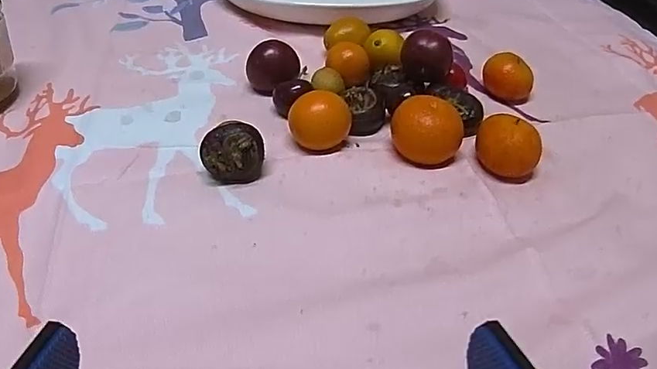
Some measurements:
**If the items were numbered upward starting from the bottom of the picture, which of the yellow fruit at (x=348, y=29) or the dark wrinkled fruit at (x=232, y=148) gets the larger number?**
The yellow fruit

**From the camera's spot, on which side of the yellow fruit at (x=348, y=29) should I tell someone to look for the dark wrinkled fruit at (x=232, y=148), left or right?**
Left

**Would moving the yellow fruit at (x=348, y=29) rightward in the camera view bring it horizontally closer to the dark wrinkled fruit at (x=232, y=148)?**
No

